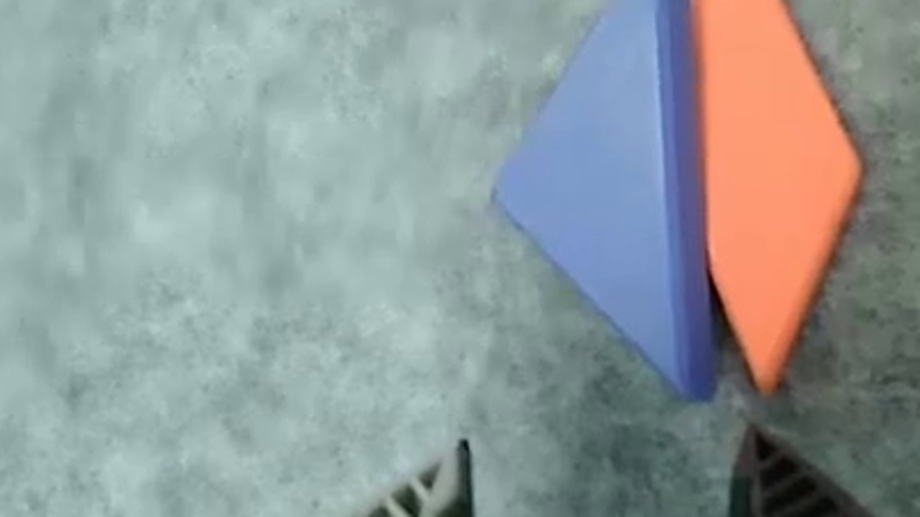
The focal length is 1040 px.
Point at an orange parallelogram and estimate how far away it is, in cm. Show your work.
Pixel: (772, 170)
Opposite edges: (703, 154), (854, 146)
Apparent span = √((854 - 703)² + (154 - 146)²) = 151 px
Real span ≈ 1.9 cm
Distance from the camera = focal length × real span / apparent span = 1040 × 1.9 / 151 = 13.1 cm
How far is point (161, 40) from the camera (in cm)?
17.4
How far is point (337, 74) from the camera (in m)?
0.17
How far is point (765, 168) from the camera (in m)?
0.13
